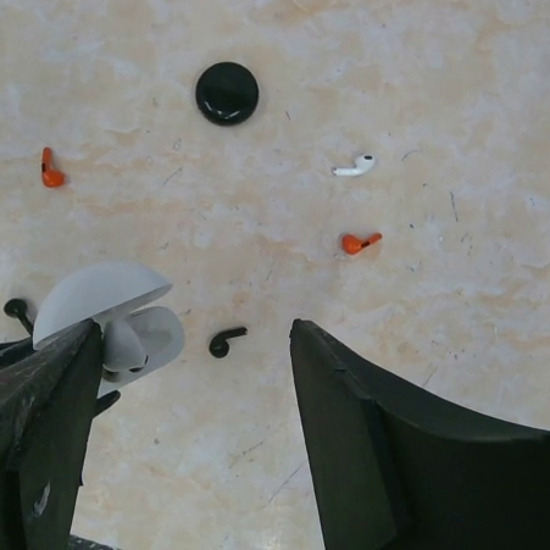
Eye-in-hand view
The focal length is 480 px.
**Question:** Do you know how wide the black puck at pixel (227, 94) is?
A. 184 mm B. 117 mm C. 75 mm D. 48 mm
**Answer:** D

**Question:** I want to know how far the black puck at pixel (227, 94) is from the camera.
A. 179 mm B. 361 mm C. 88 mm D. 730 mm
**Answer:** B

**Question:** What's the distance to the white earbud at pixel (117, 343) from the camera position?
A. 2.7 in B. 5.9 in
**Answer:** B

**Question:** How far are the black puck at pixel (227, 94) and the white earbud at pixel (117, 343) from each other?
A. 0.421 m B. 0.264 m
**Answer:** B

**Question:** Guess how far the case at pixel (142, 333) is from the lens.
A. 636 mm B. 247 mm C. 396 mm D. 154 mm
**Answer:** D

